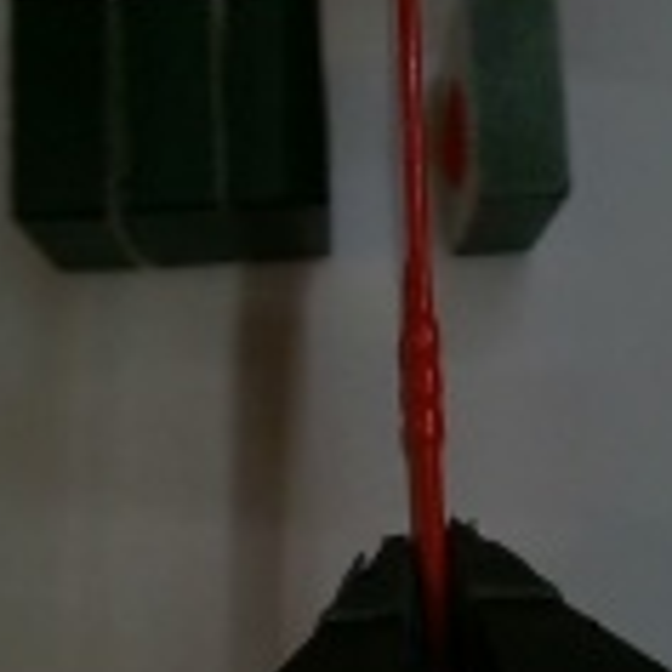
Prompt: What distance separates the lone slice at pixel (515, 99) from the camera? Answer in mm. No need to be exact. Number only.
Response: 188

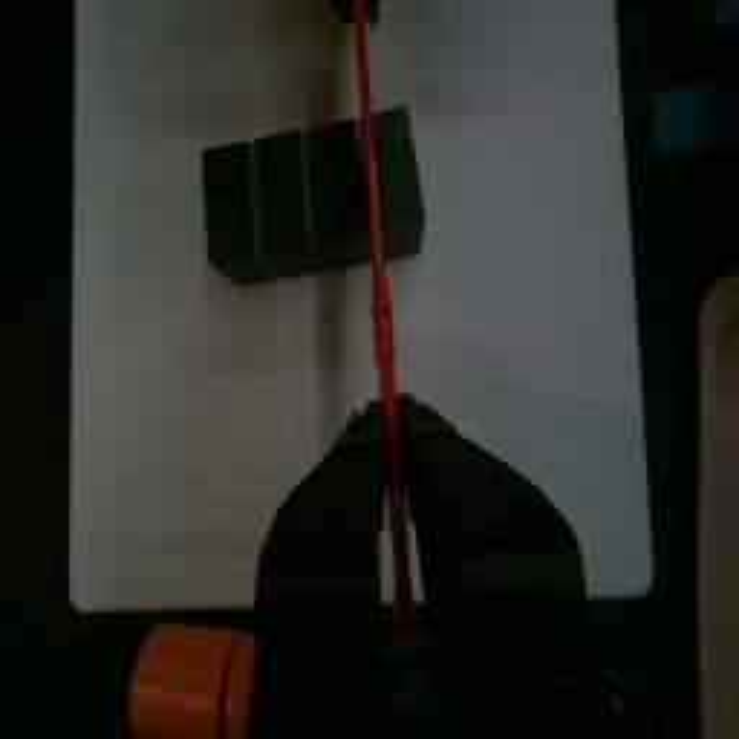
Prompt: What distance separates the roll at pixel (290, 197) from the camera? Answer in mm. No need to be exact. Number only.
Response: 174

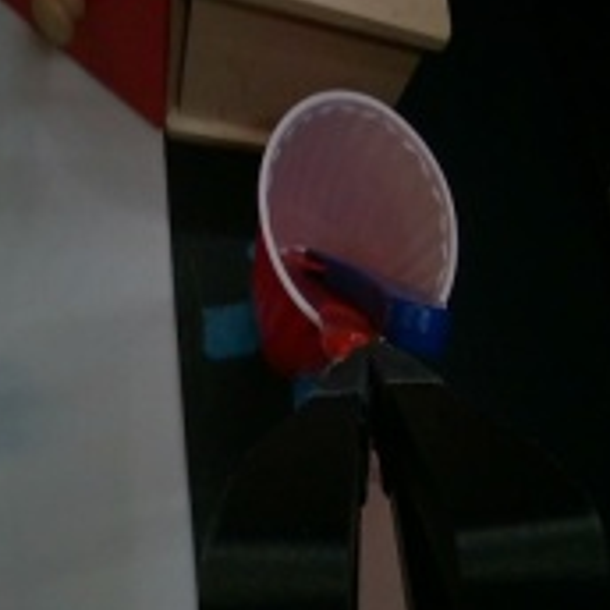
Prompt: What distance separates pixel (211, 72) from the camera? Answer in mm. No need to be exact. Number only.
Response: 304

